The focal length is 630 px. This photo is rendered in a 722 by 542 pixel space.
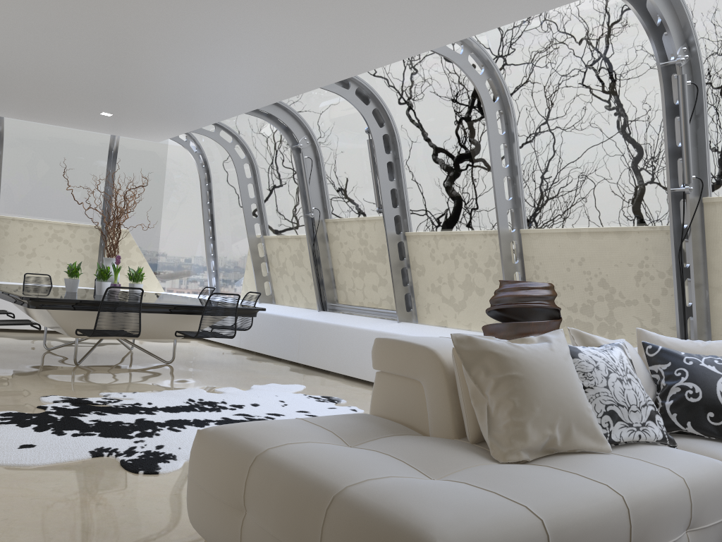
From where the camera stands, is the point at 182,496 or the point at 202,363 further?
the point at 202,363

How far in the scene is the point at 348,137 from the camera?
24.4ft

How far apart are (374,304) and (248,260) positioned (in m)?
3.00

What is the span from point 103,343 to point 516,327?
643cm

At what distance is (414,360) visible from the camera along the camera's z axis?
9.41ft

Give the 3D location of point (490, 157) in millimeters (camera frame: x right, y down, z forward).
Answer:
(1152, -1014, 5569)

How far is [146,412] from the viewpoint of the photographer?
15.5 feet

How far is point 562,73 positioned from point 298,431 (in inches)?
156

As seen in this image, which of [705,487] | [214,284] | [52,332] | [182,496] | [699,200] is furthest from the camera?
[214,284]

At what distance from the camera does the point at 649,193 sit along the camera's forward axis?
4.86 m

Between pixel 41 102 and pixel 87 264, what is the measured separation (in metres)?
3.48

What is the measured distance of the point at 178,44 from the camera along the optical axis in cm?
502

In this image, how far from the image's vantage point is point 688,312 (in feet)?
15.3

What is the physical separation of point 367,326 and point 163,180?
197 inches

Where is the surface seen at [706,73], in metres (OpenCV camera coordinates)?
(2.41, -1.38, 4.37)

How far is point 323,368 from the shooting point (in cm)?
759

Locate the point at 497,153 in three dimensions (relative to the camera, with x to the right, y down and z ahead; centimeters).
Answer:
(122, -105, 560)

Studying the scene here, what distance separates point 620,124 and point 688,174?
80cm

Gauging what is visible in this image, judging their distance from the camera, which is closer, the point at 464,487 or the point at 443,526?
the point at 443,526

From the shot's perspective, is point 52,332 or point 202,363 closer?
point 202,363

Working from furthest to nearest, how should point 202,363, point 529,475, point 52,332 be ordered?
point 52,332 → point 202,363 → point 529,475

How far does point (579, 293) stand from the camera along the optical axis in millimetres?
5443

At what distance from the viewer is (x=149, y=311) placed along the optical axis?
20.6 ft
